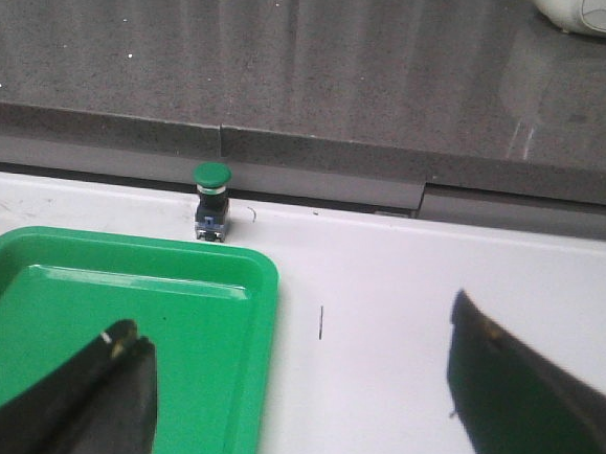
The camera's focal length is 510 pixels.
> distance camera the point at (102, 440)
Depth: 0.090m.
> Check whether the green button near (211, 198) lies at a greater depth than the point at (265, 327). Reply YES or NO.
YES
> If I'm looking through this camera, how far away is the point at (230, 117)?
It's roughly 0.545m from the lens.
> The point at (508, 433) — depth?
Around 0.090m.
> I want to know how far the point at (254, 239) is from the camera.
It's roughly 0.542m from the lens.
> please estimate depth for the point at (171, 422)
Its depth is about 0.376m.
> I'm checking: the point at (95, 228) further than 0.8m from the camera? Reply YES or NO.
NO
